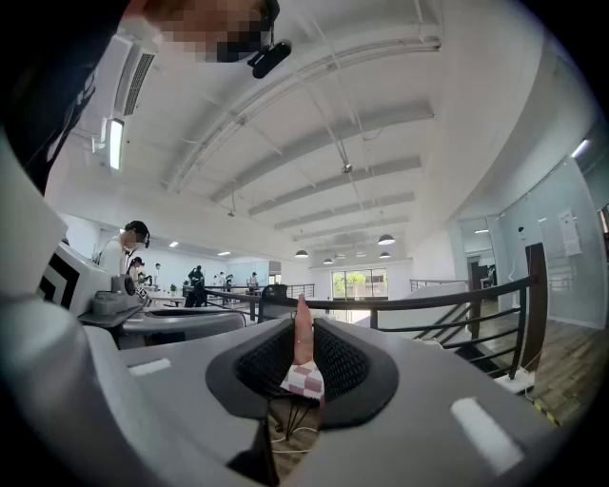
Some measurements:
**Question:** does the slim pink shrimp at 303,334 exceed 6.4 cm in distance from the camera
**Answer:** Yes

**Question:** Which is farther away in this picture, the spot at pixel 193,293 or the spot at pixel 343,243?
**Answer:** The spot at pixel 343,243

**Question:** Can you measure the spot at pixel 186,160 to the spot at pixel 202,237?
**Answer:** 230 cm

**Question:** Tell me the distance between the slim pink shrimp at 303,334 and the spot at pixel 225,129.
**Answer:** 267 cm

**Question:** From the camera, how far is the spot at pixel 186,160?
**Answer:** 201 cm

